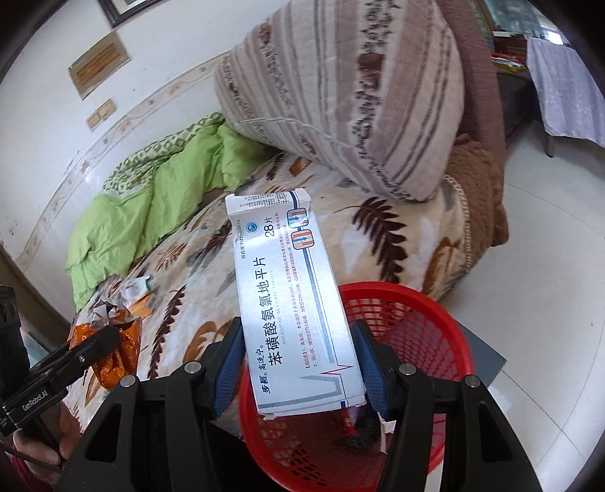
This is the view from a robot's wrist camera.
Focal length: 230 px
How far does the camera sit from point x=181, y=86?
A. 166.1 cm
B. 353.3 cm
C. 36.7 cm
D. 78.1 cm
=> D
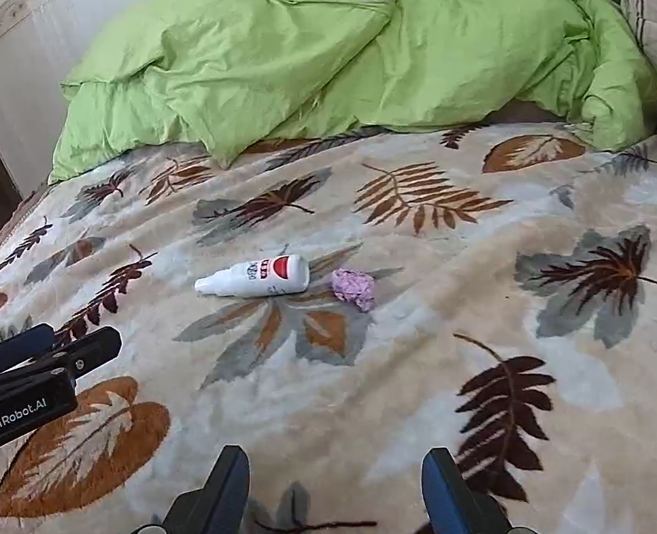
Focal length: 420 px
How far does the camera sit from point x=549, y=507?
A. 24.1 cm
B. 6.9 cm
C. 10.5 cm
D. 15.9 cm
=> D
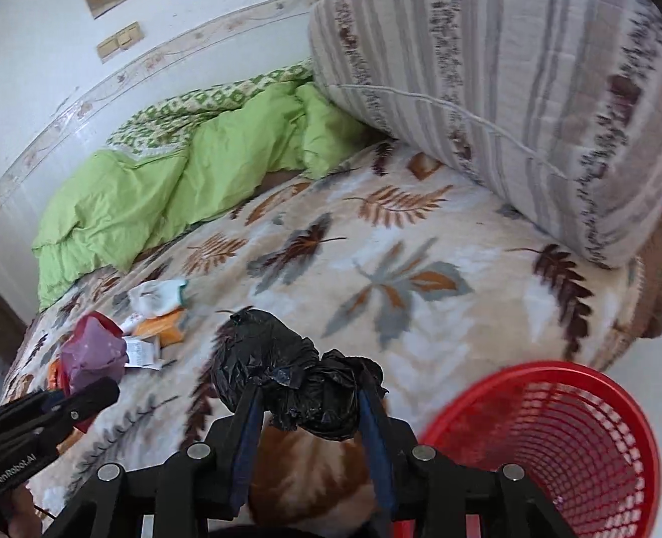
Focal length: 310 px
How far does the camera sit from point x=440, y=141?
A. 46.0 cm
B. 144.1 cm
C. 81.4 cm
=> A
